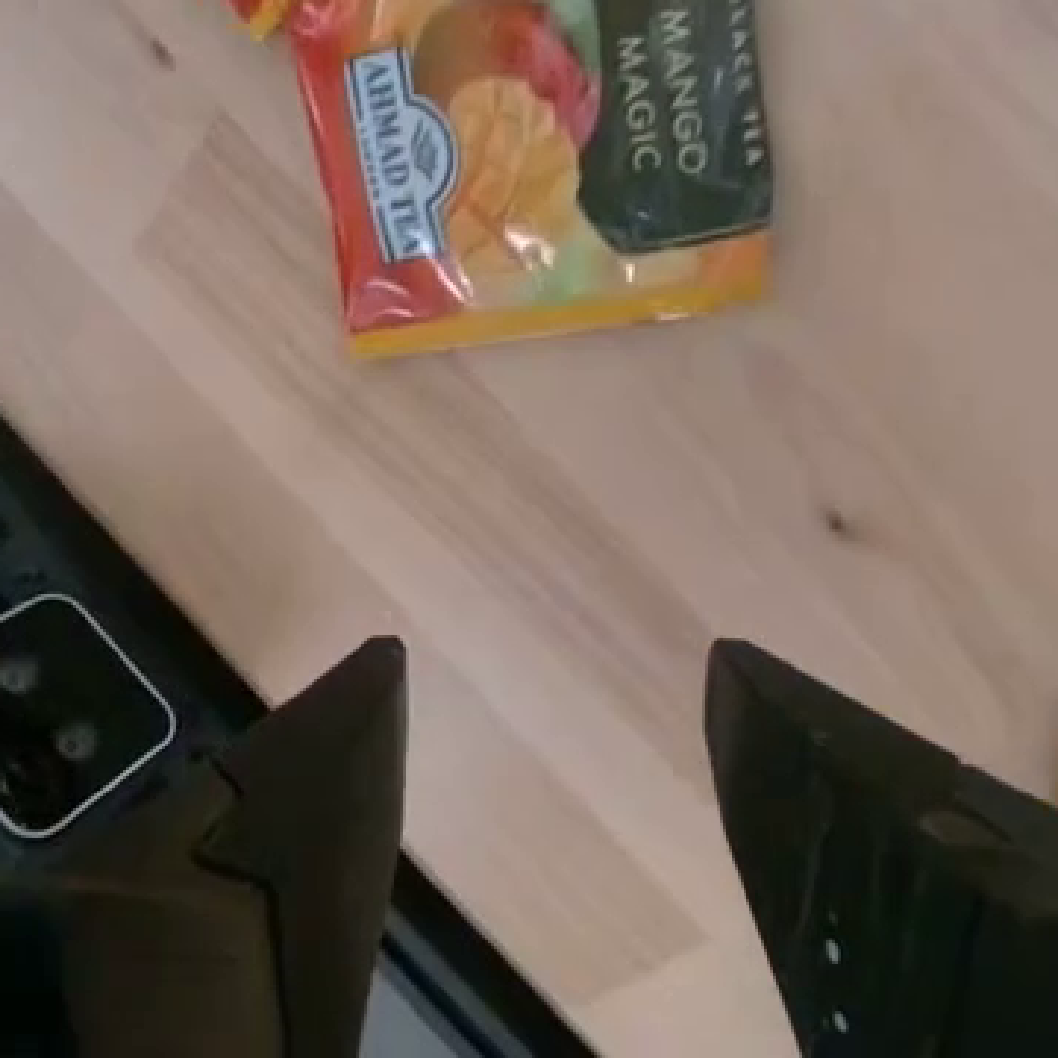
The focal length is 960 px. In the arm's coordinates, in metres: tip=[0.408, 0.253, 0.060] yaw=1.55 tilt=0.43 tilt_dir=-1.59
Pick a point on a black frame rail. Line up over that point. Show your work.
Black frame rail: pixel (480, 1003)
Where the gripper would land: (698, 514)
Gap right in the image ≈ -0.037 m
Gap up in the image ≈ -0.121 m
Image right, in the arm's axes = (cos(yaw), sin(yaw)) = (cos(1.55), sin(1.55)) = (0.021, 1.000)
Image up, in the arm's axes = (-sin(yaw), cos(yaw)) = (-1.000, 0.021)
Move = gap right * image right + gap up * image up = -0.037 * (0.021, 1.000) + (-0.121) * (-1.000, 0.021) = (0.120, -0.040) m
Target = tip + move = (0.408, 0.253) + (0.120, -0.040) = (0.528, 0.213) m
Length of the move = sqrt(0.120^2 + (-0.040)^2) = 0.126 m
Lined up before moving (within 0.02 m)? 0.126 >= 0.02, so no
